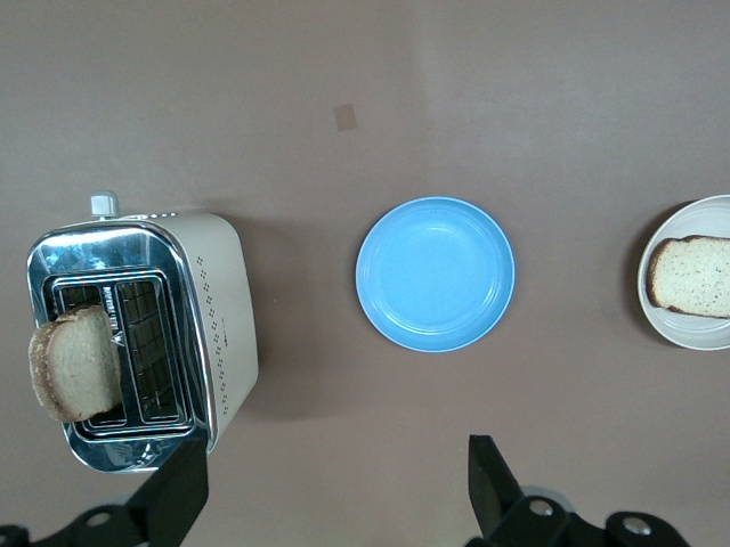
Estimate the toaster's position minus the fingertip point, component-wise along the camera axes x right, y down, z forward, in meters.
(-0.172, -0.067, 0.232)
